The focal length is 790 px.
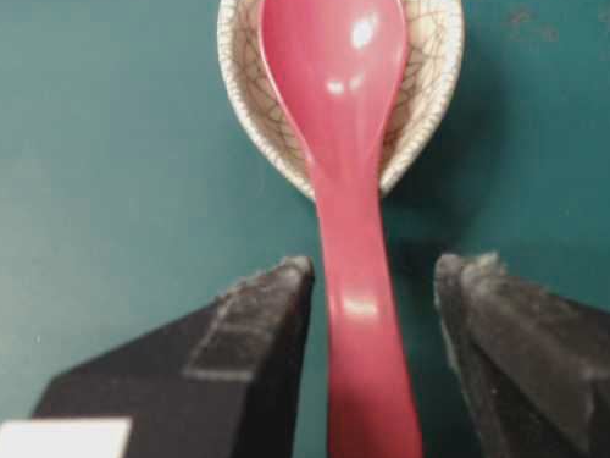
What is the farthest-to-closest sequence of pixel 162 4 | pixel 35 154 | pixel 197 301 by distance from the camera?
pixel 162 4
pixel 35 154
pixel 197 301

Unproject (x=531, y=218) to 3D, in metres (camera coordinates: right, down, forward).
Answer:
(0.058, -0.003, 0.201)

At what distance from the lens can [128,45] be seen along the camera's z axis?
236 mm

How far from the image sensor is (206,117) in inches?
8.75

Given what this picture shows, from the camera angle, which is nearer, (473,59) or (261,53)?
(261,53)

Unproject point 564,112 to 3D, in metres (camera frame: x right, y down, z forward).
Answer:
(0.071, -0.032, 0.216)

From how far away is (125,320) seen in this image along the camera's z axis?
0.637 ft

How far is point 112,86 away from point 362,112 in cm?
7.9

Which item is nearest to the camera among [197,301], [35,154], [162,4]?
[197,301]

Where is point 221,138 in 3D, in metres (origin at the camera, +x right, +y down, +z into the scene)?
(-0.023, -0.025, 0.219)

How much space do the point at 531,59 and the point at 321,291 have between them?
92 millimetres

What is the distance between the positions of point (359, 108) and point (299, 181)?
1.04 inches

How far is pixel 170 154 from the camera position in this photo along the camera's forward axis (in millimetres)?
217

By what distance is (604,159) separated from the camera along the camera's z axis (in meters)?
0.208

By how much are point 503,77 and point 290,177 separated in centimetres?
7.7

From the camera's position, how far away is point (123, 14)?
0.243 m

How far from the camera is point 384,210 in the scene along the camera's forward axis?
0.669 ft

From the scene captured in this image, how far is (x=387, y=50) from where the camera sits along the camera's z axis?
0.659 ft

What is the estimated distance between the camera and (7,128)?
22.4cm

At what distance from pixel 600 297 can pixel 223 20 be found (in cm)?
11.6

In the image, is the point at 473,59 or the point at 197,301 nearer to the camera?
the point at 197,301

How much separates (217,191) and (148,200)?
1.8 centimetres

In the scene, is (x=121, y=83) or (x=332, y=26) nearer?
(x=332, y=26)
